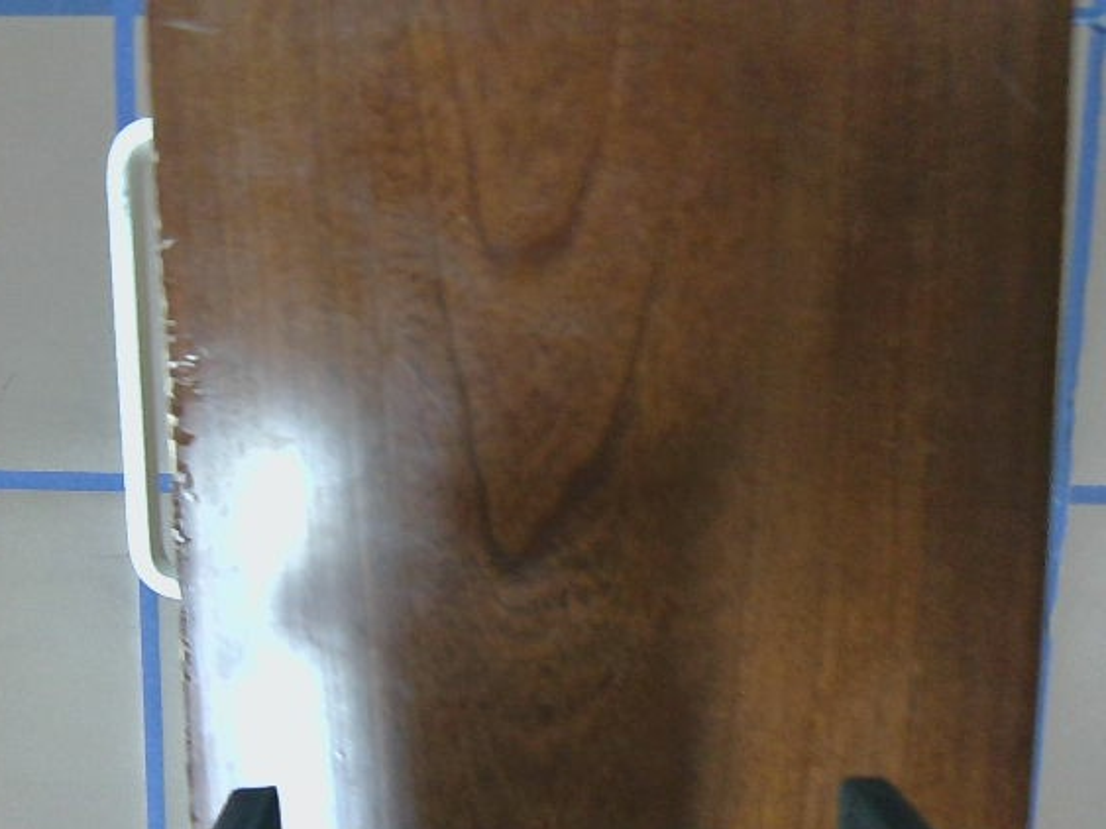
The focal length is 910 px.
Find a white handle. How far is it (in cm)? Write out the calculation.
Position in the image: (130, 162)
Opposite edges: (127, 127), (154, 590)
Size in the image = sqrt((154 - 127)^2 + (590 - 127)^2) = 464 px
Real size ≈ 16.0 cm
Depth = focal length * real size / size in the image = 910 * 16.0 / 464 = 31.4 cm
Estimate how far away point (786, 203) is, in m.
0.252
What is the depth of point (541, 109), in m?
0.249
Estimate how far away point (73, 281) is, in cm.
46.9
